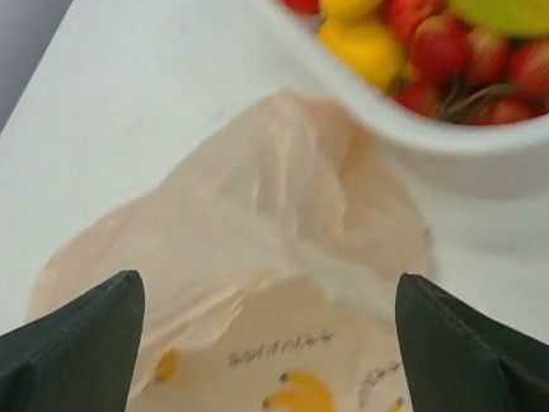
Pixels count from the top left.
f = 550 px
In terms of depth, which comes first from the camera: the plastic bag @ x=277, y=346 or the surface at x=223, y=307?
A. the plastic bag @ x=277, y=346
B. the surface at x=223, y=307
B

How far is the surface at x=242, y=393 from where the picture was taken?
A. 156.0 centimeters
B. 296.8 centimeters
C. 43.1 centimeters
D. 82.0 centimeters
C

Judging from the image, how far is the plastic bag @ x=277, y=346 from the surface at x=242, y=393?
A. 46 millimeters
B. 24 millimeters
A

